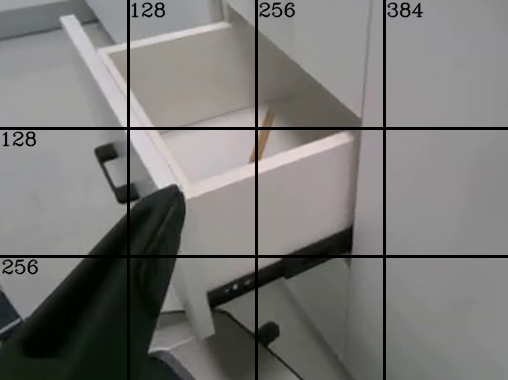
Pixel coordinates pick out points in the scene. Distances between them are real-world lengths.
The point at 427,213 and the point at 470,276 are 6.5 cm apart.
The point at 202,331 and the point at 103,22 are 149.3 cm apart.
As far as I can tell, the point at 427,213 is 42.4 cm from the camera.
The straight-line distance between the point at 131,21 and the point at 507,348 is 124.2 cm.
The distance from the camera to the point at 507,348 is 37.7 cm.
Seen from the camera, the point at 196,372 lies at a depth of 64.2 cm.
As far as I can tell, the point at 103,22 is 183.5 cm from the camera.
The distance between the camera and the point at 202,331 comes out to 58.7 cm.
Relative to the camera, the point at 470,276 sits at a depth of 39.3 cm.
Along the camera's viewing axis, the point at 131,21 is 137.9 cm out.
